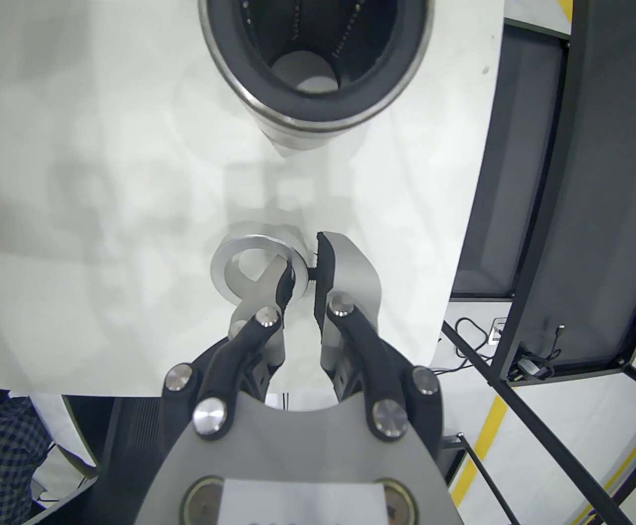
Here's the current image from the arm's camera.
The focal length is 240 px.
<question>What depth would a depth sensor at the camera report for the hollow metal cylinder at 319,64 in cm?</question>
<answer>11.0cm.</answer>
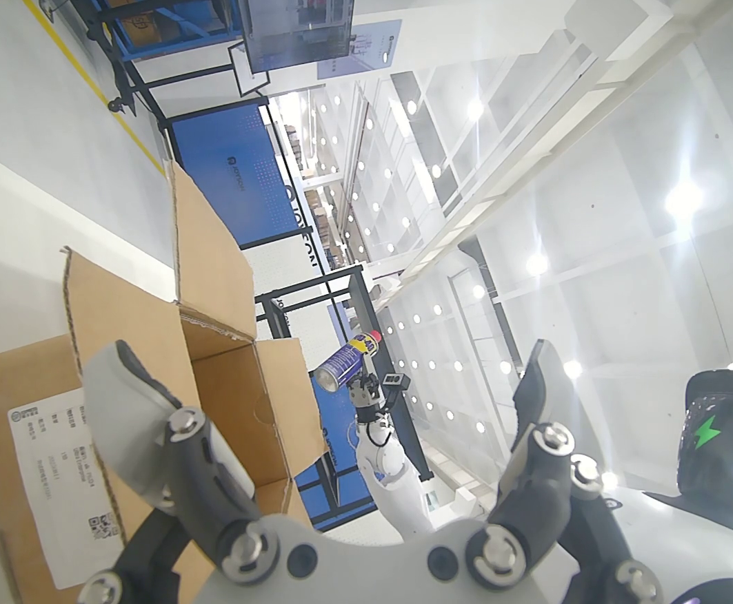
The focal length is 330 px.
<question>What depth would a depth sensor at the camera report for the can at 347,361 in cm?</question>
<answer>71.1cm.</answer>
